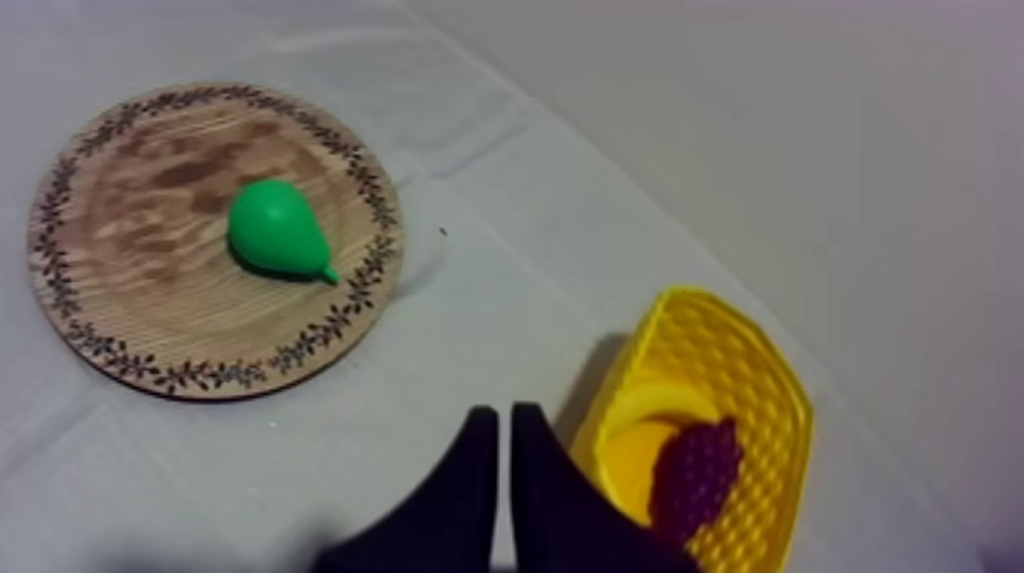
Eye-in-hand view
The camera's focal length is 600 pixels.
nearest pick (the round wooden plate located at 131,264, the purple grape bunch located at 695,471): round wooden plate
